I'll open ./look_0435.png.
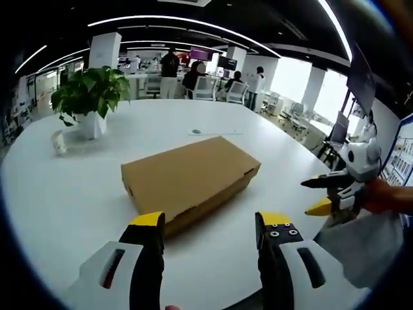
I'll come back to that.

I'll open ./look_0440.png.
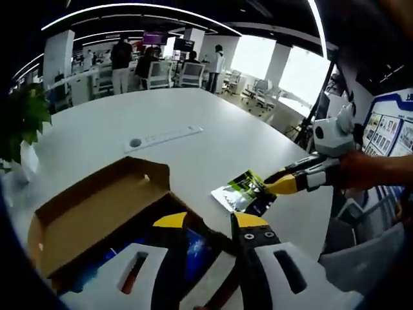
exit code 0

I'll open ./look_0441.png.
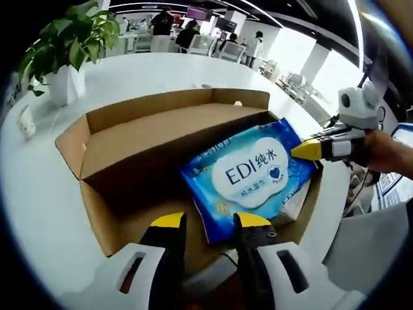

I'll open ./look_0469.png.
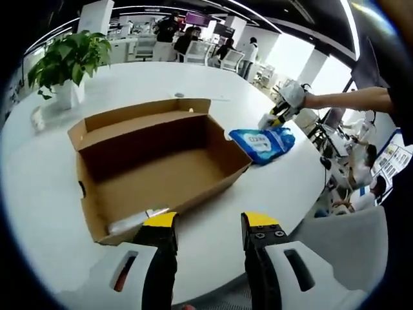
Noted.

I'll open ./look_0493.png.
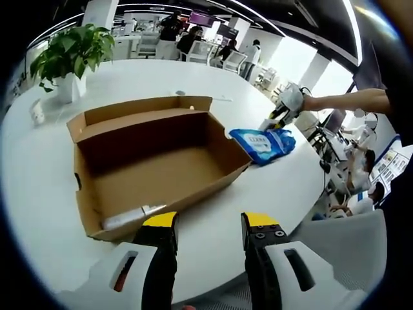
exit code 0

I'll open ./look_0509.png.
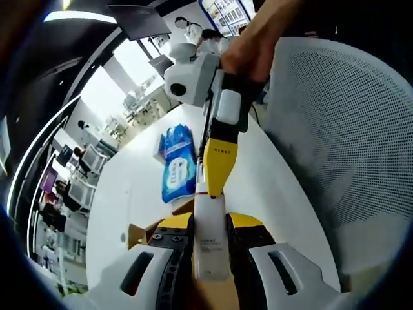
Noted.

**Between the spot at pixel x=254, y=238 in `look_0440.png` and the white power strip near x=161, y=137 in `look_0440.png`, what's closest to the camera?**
spot at pixel x=254, y=238 in `look_0440.png`

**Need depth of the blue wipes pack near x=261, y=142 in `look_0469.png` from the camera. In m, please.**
0.41

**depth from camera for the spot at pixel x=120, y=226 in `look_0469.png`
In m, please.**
0.16

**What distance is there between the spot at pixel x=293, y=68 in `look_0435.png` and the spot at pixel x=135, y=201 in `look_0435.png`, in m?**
6.11

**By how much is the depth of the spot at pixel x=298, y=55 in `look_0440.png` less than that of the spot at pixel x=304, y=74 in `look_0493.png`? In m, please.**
0.46

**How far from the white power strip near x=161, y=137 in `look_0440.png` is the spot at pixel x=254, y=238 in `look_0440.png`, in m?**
0.42

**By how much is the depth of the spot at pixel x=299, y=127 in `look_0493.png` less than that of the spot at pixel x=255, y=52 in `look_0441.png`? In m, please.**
0.52

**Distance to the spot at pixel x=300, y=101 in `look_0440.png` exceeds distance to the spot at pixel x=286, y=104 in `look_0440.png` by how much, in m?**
1.67

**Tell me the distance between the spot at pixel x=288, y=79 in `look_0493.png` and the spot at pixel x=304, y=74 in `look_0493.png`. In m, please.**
0.69

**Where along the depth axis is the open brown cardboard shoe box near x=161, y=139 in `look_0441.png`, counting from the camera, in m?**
0.13

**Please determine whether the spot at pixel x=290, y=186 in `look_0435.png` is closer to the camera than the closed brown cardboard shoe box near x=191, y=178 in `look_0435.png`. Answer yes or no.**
no

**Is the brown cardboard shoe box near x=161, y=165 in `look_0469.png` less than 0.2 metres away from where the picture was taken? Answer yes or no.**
no

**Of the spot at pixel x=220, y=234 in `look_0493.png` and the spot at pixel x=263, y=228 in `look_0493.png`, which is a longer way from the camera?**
spot at pixel x=220, y=234 in `look_0493.png`

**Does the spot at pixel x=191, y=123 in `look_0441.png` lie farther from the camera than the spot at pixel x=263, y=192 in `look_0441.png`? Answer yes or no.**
yes

